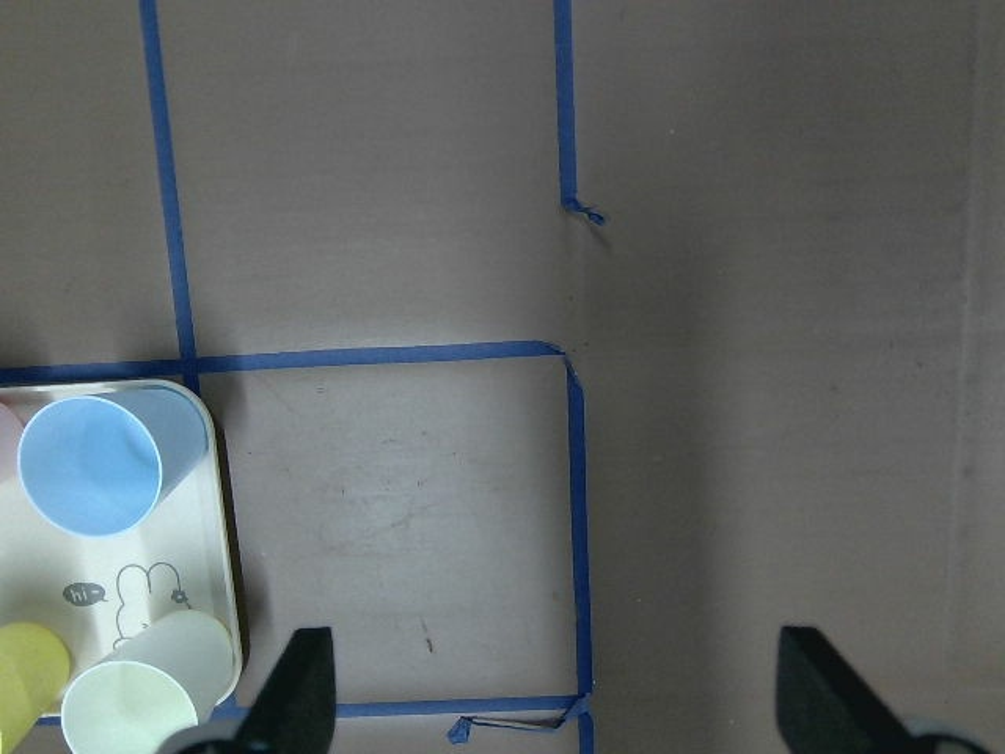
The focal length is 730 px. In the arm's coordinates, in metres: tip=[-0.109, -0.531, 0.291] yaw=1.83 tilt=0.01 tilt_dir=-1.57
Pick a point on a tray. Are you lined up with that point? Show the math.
Tray: pixel (96, 589)
Going straight down, the gripper lands at: (534, 419)
Error right in the picture ~ -0.292 m
Error up in the picture ~ -0.109 m
Picture right, in the arm's axes = (cos(yaw), sin(yaw)) = (cos(1.83), sin(1.83)) = (-0.256, 0.967)
Picture up, in the arm's axes = (-sin(yaw), cos(yaw)) = (-0.967, -0.256)
Move = error right * picture right + error up * picture up = -0.292 * (-0.256, 0.967) + (-0.109) * (-0.967, -0.256) = (0.180, -0.254) m
Target = tip + move = (-0.109, -0.531) + (0.180, -0.254) = (0.071, -0.785) m
Distance to move = sqrt(0.180**2 + (-0.254)**2) = 0.311 m
Lined up (within 0.02 m)? 0.311 >= 0.02, so no
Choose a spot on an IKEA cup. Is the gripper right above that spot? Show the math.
IKEA cup: pixel (102, 456)
Going straight down, the gripper lands at: (534, 419)
Error right in the picture ~ -0.261 m
Error up in the picture ~ -0.013 m
Picture right, in the arm's axes = (cos(yaw), sin(yaw)) = (cos(1.83), sin(1.83)) = (-0.256, 0.967)
Picture up, in the arm's axes = (-sin(yaw), cos(yaw)) = (-0.967, -0.256)
Move = error right * picture right + error up * picture up = -0.261 * (-0.256, 0.967) + (-0.013) * (-0.967, -0.256) = (0.079, -0.249) m
Target = tip + move = (-0.109, -0.531) + (0.079, -0.249) = (-0.030, -0.780) m
Distance to move = sqrt(0.079**2 + (-0.249)**2) = 0.261 m
Lined up (within 0.02 m)? 0.261 >= 0.02, so no
